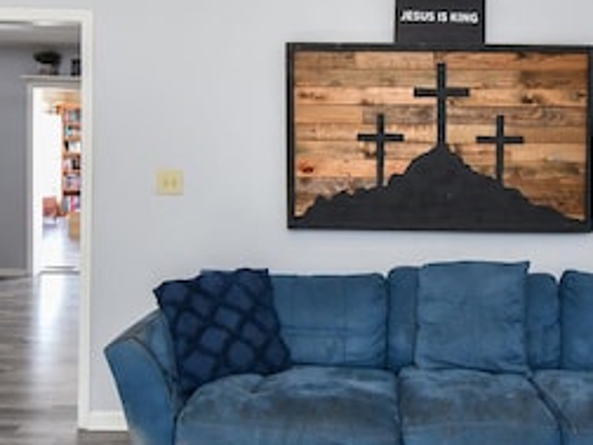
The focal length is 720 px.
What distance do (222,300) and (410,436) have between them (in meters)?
1.00

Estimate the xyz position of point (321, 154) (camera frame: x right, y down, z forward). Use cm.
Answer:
(13, -34, 357)

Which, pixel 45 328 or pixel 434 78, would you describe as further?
pixel 45 328

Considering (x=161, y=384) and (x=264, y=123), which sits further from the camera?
(x=264, y=123)

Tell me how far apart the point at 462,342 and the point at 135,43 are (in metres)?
2.14

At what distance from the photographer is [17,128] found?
7.97 meters

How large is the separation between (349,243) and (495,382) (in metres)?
1.07

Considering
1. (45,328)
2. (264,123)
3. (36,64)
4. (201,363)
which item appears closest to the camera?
(201,363)

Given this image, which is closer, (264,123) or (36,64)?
(264,123)

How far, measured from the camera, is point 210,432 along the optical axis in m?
2.71

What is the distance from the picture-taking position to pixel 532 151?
3.40 meters

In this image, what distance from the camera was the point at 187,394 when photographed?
2968mm

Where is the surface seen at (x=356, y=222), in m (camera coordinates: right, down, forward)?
(0.31, -0.01, 3.58)

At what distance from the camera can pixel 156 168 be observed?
3.76 metres

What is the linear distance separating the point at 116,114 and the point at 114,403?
4.74ft

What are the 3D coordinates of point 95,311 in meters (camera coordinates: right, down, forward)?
(-0.96, 0.42, 3.91)

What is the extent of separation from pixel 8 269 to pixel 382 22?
594cm

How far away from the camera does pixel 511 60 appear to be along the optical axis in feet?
11.0

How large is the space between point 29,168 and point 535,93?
19.6ft

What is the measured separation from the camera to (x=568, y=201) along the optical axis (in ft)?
11.1

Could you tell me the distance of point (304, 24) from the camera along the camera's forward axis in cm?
354

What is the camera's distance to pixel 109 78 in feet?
12.3

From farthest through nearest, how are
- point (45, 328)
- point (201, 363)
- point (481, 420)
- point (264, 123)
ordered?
1. point (45, 328)
2. point (264, 123)
3. point (201, 363)
4. point (481, 420)
